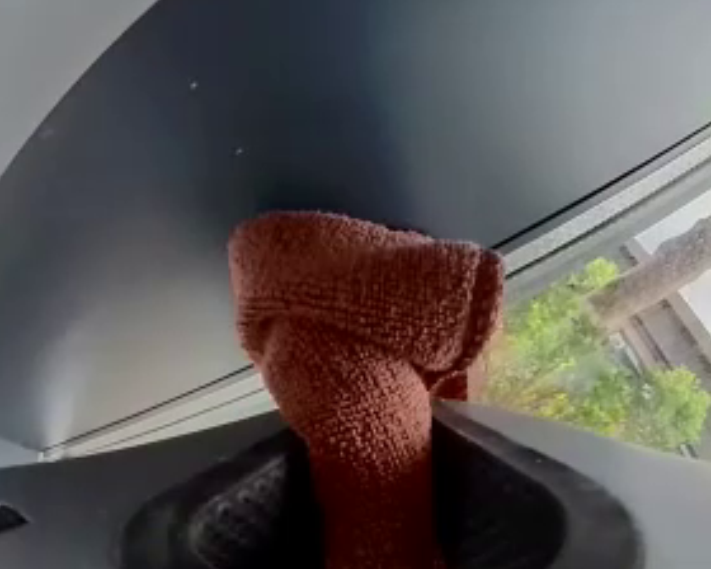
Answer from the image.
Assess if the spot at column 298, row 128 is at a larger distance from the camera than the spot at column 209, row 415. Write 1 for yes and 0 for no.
0

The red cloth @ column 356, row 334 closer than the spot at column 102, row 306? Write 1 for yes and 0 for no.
1

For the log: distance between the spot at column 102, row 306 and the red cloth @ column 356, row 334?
102 millimetres

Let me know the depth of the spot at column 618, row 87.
84 millimetres

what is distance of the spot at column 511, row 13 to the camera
68 millimetres

